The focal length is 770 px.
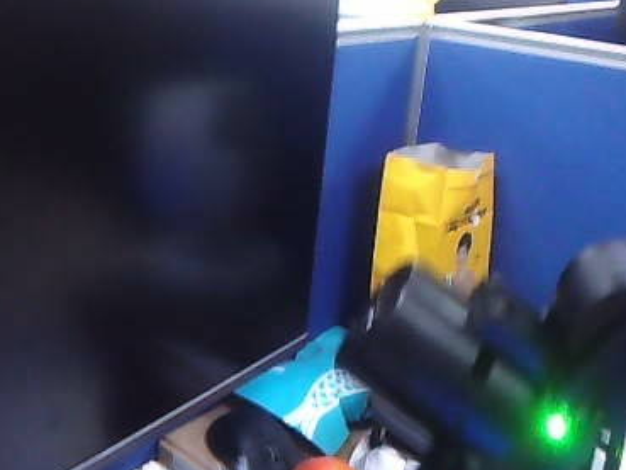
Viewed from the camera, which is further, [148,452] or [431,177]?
[431,177]

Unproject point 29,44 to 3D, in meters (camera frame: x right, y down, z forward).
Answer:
(-0.155, -0.104, 0.416)

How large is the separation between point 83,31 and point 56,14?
21 mm

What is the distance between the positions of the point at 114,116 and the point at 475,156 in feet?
1.940

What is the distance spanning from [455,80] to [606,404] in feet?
2.435

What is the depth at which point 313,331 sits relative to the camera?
1012mm

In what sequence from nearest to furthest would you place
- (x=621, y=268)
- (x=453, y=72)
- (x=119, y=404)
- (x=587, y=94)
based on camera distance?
(x=621, y=268), (x=119, y=404), (x=587, y=94), (x=453, y=72)

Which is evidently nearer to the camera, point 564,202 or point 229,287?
point 229,287

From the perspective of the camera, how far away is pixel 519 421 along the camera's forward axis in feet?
1.090

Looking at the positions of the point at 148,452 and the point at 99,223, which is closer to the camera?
the point at 99,223

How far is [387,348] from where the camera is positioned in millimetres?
332

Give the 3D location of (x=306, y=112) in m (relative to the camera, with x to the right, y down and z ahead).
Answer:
(-0.006, -0.103, 0.647)

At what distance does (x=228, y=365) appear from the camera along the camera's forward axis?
67.3 cm

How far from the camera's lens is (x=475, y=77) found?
3.234 feet

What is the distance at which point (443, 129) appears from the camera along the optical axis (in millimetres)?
1038

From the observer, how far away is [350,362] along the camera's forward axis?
13.66 inches

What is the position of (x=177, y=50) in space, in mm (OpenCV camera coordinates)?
(-90, -123, 505)

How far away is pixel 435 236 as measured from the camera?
898 mm

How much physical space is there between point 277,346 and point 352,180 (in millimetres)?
318

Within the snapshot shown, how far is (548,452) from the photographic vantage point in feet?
1.090

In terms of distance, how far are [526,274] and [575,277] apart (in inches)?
25.86

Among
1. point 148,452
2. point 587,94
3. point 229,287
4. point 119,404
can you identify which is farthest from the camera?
point 587,94

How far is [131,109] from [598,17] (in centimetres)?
106.8
